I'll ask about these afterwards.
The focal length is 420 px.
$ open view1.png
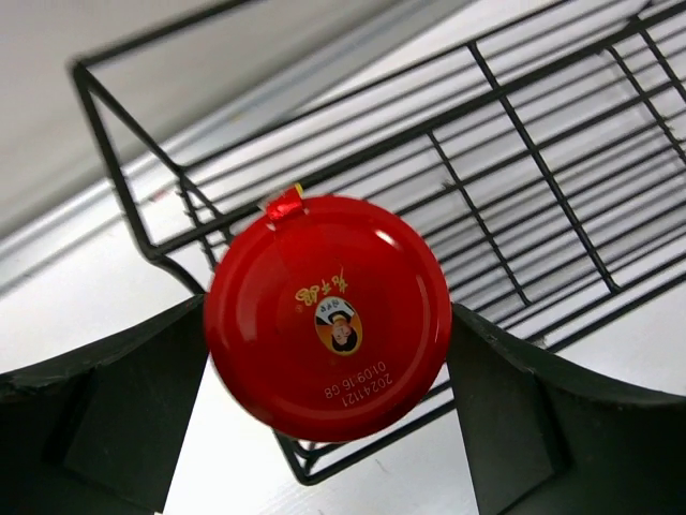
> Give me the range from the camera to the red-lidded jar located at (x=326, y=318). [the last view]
11.2 cm.
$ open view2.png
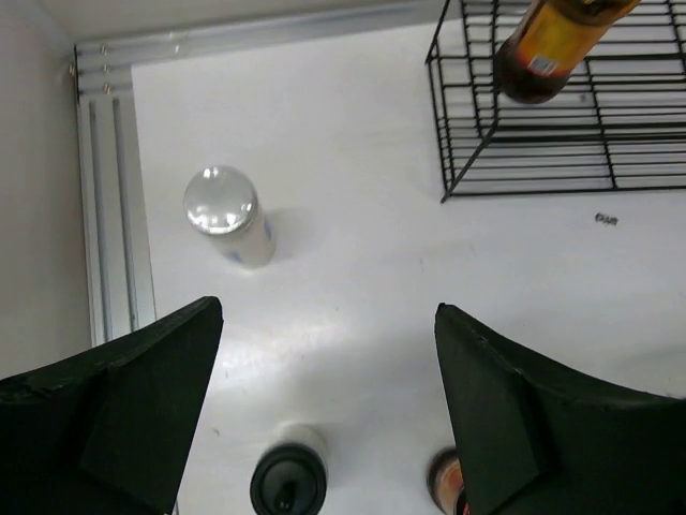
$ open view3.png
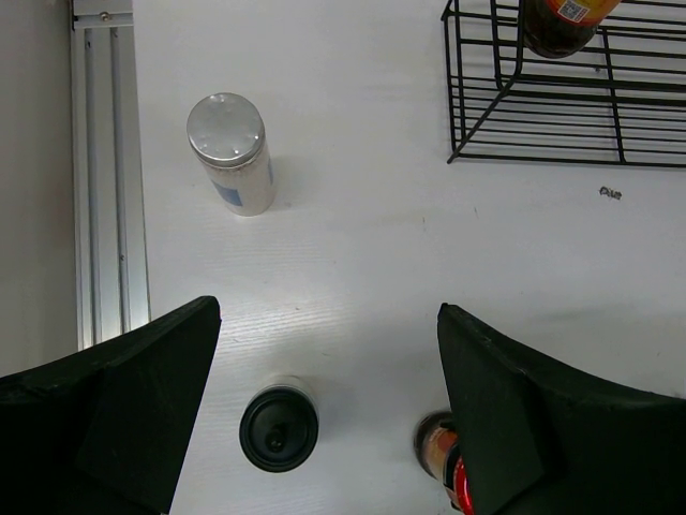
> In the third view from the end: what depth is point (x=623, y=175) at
41.1 cm.
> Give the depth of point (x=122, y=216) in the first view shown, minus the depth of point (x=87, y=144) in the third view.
-8.1 cm.
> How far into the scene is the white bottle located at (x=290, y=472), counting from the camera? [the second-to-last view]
33.3 cm.
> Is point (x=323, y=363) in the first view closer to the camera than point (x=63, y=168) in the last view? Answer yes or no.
Yes.
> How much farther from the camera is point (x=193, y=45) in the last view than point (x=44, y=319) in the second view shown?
6.6 cm.
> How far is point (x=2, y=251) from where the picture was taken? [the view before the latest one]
38.6 cm.
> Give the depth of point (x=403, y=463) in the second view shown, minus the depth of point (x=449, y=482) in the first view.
7.8 cm.
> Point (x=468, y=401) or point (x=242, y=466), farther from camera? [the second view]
Point (x=242, y=466).
